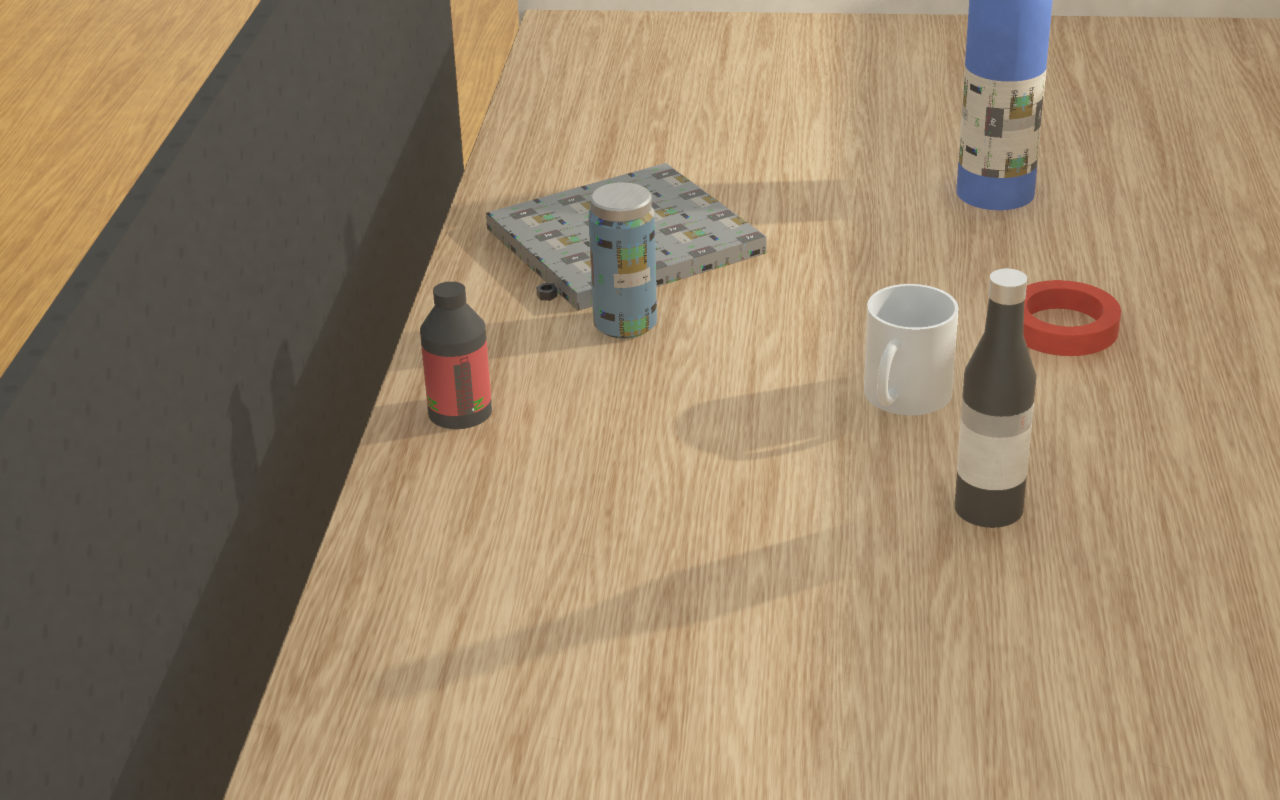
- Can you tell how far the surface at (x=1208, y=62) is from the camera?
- 2.53 m
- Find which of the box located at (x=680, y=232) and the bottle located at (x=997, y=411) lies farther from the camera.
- the box
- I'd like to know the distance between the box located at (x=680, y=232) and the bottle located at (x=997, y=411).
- 0.58 m
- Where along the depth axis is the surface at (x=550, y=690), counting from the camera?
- 1.55 m
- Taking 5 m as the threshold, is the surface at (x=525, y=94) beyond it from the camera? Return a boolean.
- false
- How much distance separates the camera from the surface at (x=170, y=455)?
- 1.65 m
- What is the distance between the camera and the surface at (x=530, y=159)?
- 2.35 m
